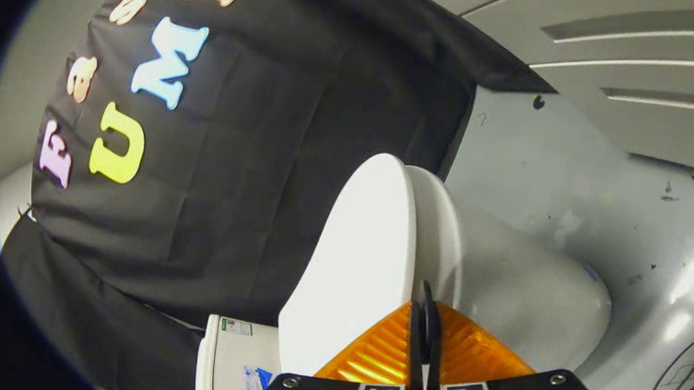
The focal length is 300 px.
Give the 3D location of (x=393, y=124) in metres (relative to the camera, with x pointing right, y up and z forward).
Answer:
(0.156, 0.287, 1.033)

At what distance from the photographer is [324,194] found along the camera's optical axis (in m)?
1.069

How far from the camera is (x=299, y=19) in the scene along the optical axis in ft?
3.060

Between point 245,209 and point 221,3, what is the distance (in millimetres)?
925

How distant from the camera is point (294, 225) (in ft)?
3.566

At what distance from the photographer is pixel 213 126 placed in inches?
39.48

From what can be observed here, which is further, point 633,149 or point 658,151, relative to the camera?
point 633,149

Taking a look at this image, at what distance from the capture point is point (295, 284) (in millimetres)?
1127

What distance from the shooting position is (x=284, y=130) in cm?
101.6

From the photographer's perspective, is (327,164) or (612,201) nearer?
(612,201)

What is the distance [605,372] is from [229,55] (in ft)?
4.640

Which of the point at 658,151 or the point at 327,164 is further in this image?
the point at 327,164

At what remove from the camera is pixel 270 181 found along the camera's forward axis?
41.32 inches

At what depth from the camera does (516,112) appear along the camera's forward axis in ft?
2.288

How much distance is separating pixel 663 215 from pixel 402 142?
86.7cm

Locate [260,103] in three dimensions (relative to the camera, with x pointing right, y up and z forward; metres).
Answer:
(-0.319, 0.351, 0.992)

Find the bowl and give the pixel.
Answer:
(531, 294)

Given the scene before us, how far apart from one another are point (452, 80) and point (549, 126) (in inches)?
21.95
